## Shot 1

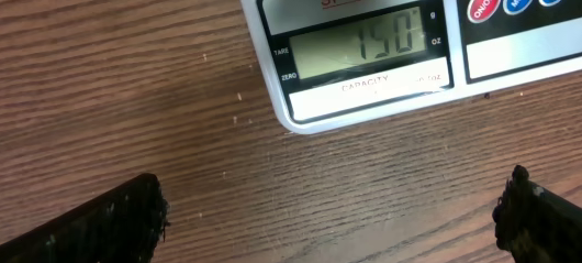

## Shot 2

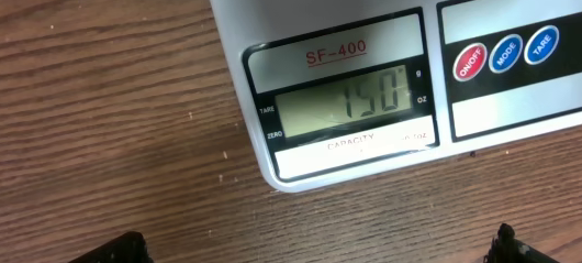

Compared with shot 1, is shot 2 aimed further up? Yes
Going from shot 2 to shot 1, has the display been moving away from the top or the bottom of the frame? The bottom
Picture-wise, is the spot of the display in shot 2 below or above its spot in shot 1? Below
